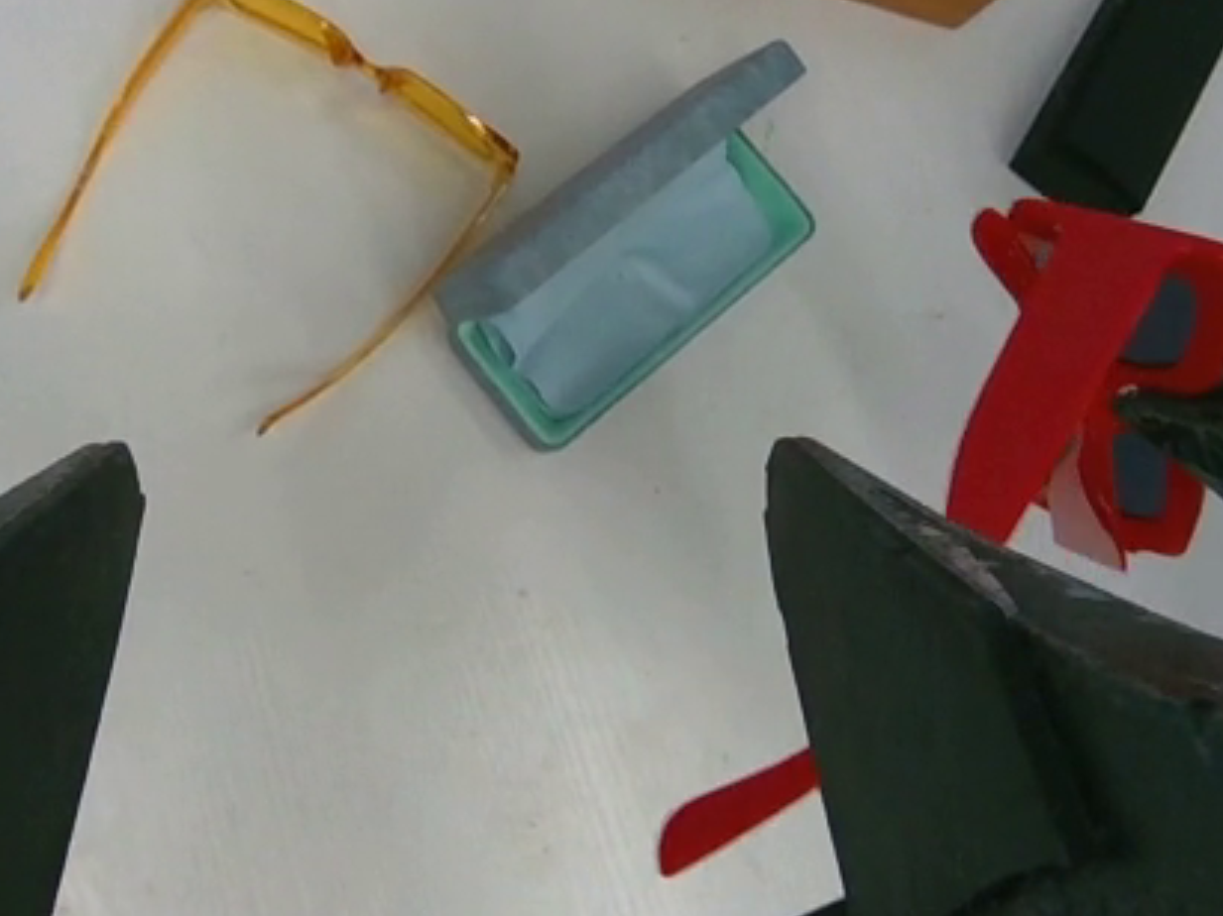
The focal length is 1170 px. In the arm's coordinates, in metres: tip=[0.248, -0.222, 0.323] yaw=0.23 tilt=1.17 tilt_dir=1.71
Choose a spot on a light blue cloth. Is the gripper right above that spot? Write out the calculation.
Light blue cloth: pixel (656, 272)
Where the gripper would land: (284, 589)
Gap right in the image ≈ 0.151 m
Gap up in the image ≈ 0.131 m
Image right, in the arm's axes = (cos(yaw), sin(yaw)) = (cos(0.23), sin(0.23)) = (0.974, 0.228)
Image up, in the arm's axes = (-sin(yaw), cos(yaw)) = (-0.228, 0.974)
Move = gap right × image right + gap up × image up = 0.151 × (0.974, 0.228) + 0.131 × (-0.228, 0.974) = (0.117, 0.162) m
Target = tip + move = (0.248, -0.222) + (0.117, 0.162) = (0.365, -0.060) m
Distance to move = √(0.117² + 0.162²) = 0.200 m
Lined up (within 0.02 m)? 0.200 ≥ 0.02, so no
